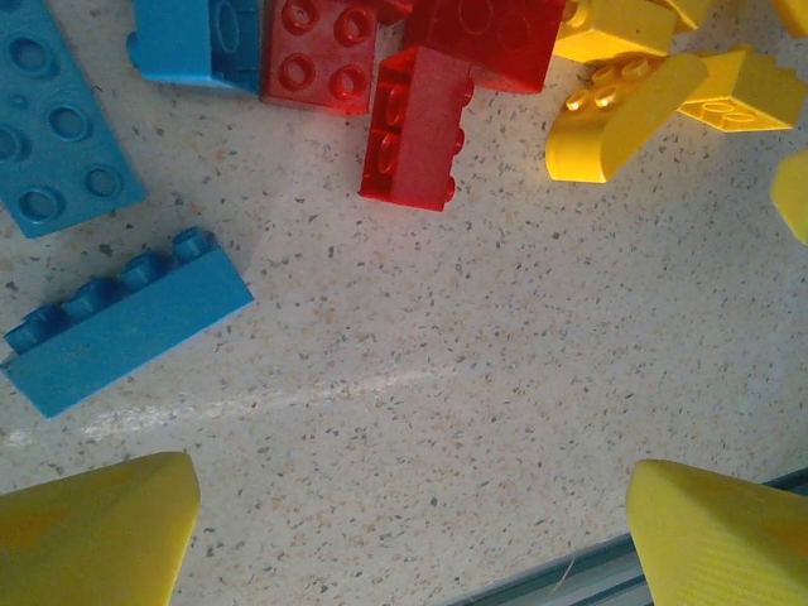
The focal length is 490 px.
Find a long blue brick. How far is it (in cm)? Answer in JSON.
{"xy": [126, 322], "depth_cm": 13.3}
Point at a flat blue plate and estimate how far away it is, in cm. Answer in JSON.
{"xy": [57, 139], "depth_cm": 12.6}
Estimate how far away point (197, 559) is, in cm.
19.4
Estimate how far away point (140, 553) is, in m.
0.076
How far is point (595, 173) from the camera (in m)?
0.188
